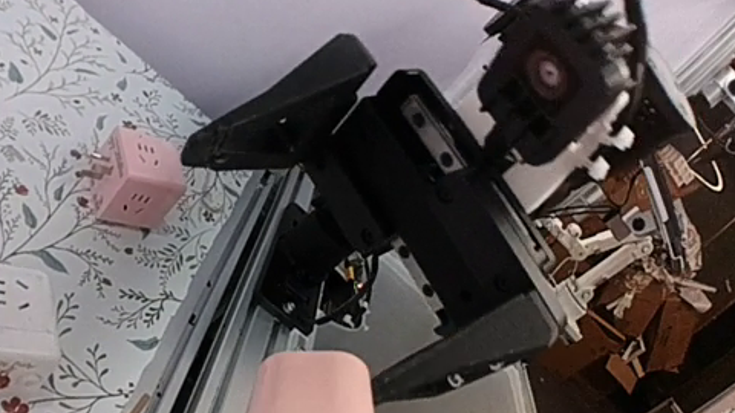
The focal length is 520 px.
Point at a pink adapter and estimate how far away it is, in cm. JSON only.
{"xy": [138, 181], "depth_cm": 39.3}
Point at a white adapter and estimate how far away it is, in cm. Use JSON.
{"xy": [2, 352], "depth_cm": 22.2}
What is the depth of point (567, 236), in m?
1.159
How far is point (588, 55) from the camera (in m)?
0.127
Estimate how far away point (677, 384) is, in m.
3.706
